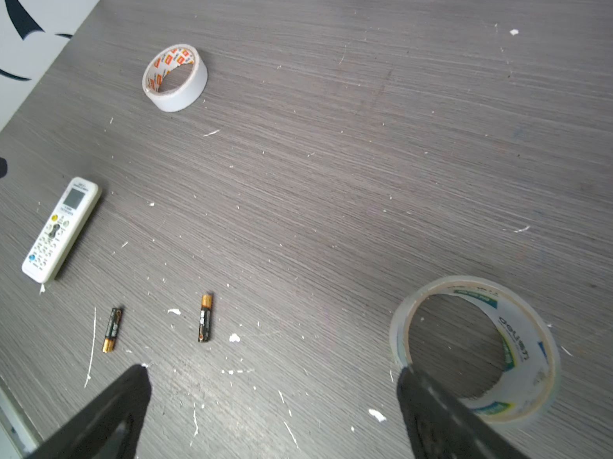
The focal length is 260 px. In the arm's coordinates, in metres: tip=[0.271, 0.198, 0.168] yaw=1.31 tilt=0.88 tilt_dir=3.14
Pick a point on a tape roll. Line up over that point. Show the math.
Tape roll: pixel (518, 347)
Going straight down, the gripper lands at: (323, 354)
Error right in the picture ≈ 0.138 m
Error up in the picture ≈ 0.007 m
Picture right, in the arm's axes = (cos(yaw), sin(yaw)) = (cos(1.31), sin(1.31)) = (0.258, 0.966)
Picture up, in the arm's axes = (-sin(yaw), cos(yaw)) = (-0.966, 0.258)
Move = error right × picture right + error up × picture up = 0.138 × (0.258, 0.966) + 0.007 × (-0.966, 0.258) = (0.029, 0.135) m
Target = tip + move = (0.271, 0.198) + (0.029, 0.135) = (0.300, 0.333) m
Distance to move = √(0.029² + 0.135²) = 0.138 m
Lined up to begin with (within 0.02 m)? 0.138 ≥ 0.02, so no
